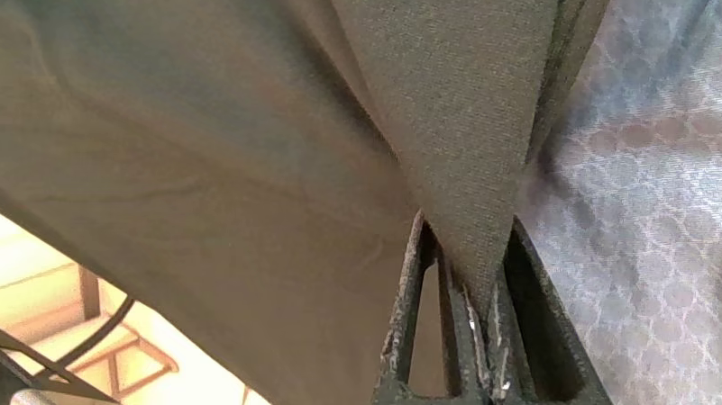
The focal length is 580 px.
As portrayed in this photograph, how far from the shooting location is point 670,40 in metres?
0.124

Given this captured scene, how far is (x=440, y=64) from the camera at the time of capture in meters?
0.115

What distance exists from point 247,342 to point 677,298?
5.59 inches

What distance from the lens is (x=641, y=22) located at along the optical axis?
127 millimetres

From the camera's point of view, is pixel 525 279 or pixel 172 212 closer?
pixel 525 279

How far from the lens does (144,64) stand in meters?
0.181

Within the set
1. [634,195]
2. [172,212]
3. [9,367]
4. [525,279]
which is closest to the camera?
[525,279]

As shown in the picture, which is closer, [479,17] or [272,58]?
[479,17]

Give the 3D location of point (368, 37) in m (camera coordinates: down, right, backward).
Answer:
(-0.034, 0.002, -0.120)

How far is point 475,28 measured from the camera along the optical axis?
0.112 meters

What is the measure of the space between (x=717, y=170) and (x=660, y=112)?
0.72 inches

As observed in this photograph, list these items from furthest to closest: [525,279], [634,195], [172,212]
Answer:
1. [172,212]
2. [634,195]
3. [525,279]

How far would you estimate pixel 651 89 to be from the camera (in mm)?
129

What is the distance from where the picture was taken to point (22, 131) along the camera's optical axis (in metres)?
0.220

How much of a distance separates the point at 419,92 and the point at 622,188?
6.1cm

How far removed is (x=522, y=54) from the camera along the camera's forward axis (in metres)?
0.110

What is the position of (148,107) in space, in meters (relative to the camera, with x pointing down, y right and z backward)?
(-0.029, -0.064, -0.183)

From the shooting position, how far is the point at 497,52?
112 mm

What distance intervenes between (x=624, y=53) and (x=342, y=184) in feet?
0.262

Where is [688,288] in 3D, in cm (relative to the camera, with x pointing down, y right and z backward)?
(2.1, 7.9, -13.2)

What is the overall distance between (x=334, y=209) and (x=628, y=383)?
0.093m

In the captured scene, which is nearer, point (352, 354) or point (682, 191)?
point (682, 191)

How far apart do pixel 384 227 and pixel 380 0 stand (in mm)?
65
